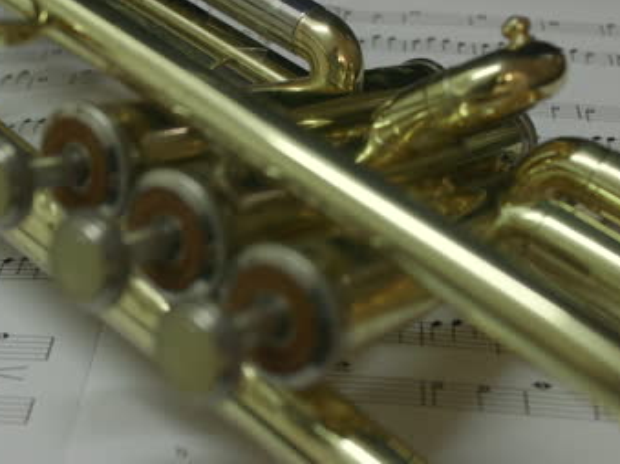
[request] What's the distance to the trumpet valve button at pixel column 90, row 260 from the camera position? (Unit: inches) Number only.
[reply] 10.0
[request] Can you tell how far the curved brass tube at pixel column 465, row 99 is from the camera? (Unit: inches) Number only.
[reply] 11.0
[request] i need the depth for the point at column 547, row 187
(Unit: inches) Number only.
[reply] 12.1
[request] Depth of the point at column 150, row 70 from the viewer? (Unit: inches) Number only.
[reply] 11.3
